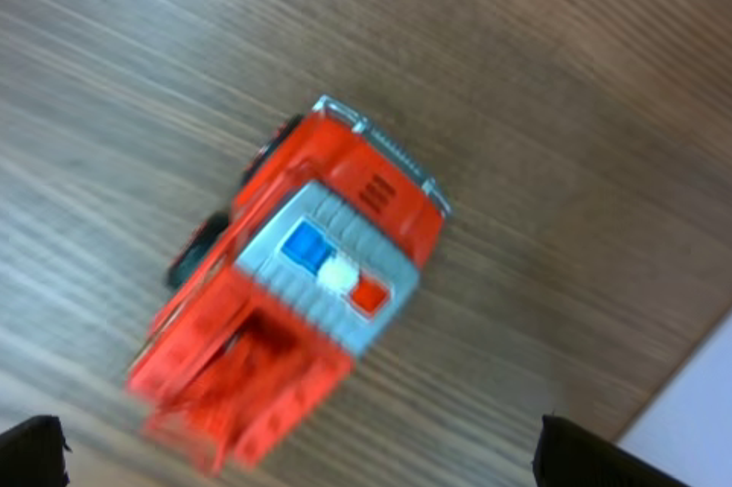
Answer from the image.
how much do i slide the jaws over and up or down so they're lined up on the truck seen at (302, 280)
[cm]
0.1 cm right; 1.8 cm up
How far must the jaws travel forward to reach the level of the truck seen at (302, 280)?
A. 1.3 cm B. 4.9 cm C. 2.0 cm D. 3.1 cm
D. 3.1 cm
